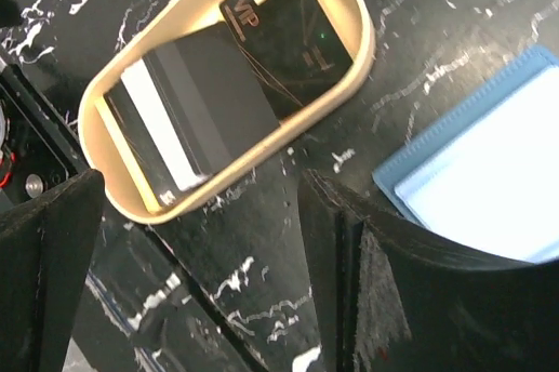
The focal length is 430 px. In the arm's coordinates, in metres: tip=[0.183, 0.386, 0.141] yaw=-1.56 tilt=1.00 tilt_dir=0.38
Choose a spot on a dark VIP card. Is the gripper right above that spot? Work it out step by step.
Dark VIP card: at (295, 53)
Going straight down, the gripper lands at: (304, 160)
Error right in the picture ≈ 0.000 m
Error up in the picture ≈ 0.062 m
Picture right, in the arm's axes = (cos(yaw), sin(yaw)) = (cos(-1.56), sin(-1.56)) = (0.011, -1.000)
Picture up, in the arm's axes = (-sin(yaw), cos(yaw)) = (1.000, 0.011)
Move = error right * picture right + error up * picture up = 0.000 * (0.011, -1.000) + 0.062 * (1.000, 0.011) = (0.062, 0.001) m
Goal = tip + move = (0.183, 0.386) + (0.062, 0.001) = (0.245, 0.387) m
Distance to move = sqrt(0.062^2 + 0.001^2) = 0.062 m
Lined up (within 0.02 m)? 0.062 >= 0.02, so no
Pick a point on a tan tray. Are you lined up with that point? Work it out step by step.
Tan tray: at (193, 10)
Going straight down, the gripper lands at: (304, 160)
Error right in the picture ≈ -0.061 m
Error up in the picture ≈ 0.092 m
Picture right, in the arm's axes = (cos(yaw), sin(yaw)) = (cos(-1.56), sin(-1.56)) = (0.011, -1.000)
Picture up, in the arm's axes = (-sin(yaw), cos(yaw)) = (1.000, 0.011)
Move = error right * picture right + error up * picture up = -0.061 * (0.011, -1.000) + 0.092 * (1.000, 0.011) = (0.091, 0.062) m
Goal = tip + move = (0.183, 0.386) + (0.091, 0.062) = (0.274, 0.448) m
Distance to move = sqrt(0.091^2 + 0.062^2) = 0.110 m
Lined up (within 0.02 m)? 0.110 >= 0.02, so no
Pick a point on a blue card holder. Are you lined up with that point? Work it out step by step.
Blue card holder: at (536, 60)
Going straight down, the gripper lands at: (304, 160)
Error right in the picture ≈ 0.117 m
Error up in the picture ≈ 0.052 m
Picture right, in the arm's axes = (cos(yaw), sin(yaw)) = (cos(-1.56), sin(-1.56)) = (0.011, -1.000)
Picture up, in the arm's axes = (-sin(yaw), cos(yaw)) = (1.000, 0.011)
Move = error right * picture right + error up * picture up = 0.117 * (0.011, -1.000) + 0.052 * (1.000, 0.011) = (0.053, -0.116) m
Goal = tip + move = (0.183, 0.386) + (0.053, -0.116) = (0.236, 0.270) m
Distance to move = sqrt(0.053^2 + (-0.116)^2) = 0.128 m
Lined up (within 0.02 m)? 0.128 >= 0.02, so no
